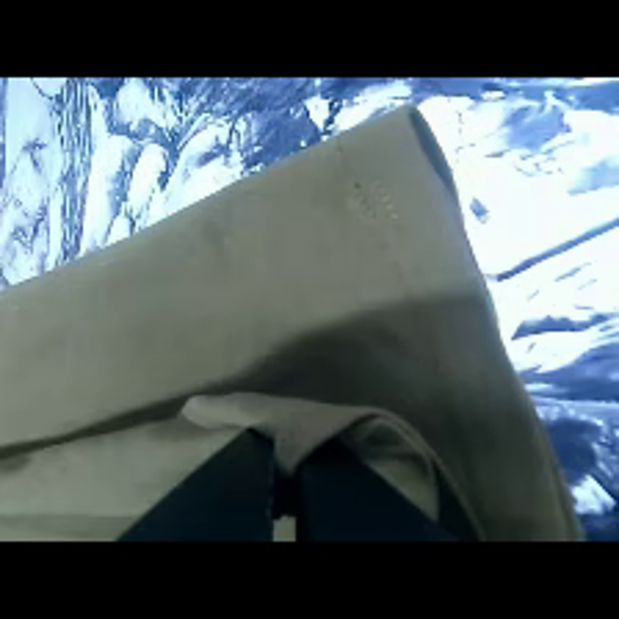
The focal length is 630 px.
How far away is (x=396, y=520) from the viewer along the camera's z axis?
0.342ft

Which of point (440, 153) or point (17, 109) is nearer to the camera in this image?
point (440, 153)

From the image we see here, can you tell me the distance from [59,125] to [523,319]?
20.5 cm

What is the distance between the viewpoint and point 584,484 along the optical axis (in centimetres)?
19.0

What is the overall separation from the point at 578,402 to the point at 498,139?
0.258 feet

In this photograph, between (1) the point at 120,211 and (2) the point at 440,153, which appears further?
(1) the point at 120,211

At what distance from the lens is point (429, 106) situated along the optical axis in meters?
0.185

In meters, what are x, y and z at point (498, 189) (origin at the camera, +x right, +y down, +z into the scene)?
(0.065, -0.044, 0.181)

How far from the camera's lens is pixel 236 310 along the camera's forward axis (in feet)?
0.702

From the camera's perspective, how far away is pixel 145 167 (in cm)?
25.2

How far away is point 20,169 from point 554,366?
0.796 ft

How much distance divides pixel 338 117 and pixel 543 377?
10.2 cm

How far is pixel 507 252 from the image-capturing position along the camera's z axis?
0.184m

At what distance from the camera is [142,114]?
246 millimetres

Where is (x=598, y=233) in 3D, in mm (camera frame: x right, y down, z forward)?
(87, -29, 170)

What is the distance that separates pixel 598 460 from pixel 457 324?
5.6 cm

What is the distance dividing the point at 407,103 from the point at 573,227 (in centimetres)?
6.0

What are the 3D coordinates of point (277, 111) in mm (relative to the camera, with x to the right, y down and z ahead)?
(2, -78, 213)

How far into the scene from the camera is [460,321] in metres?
0.190

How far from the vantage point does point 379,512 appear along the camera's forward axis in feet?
0.351

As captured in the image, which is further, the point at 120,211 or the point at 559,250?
the point at 120,211
